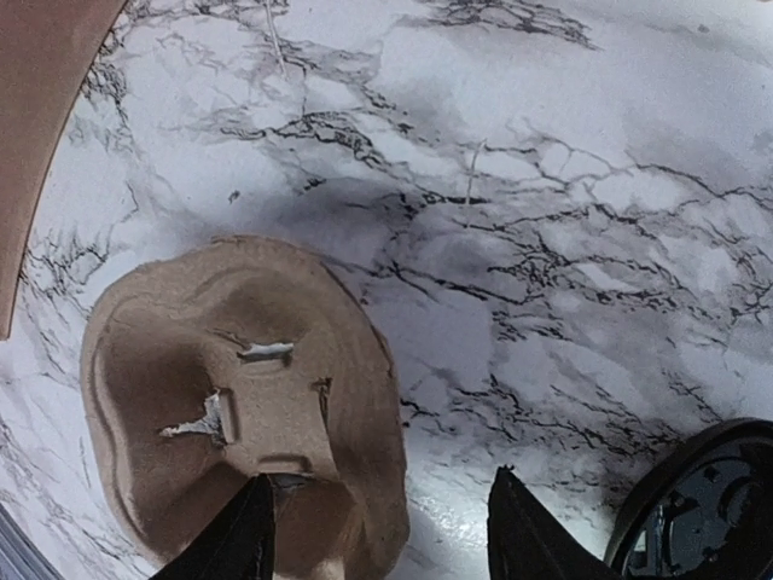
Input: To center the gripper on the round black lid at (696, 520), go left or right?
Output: Hmm, right.
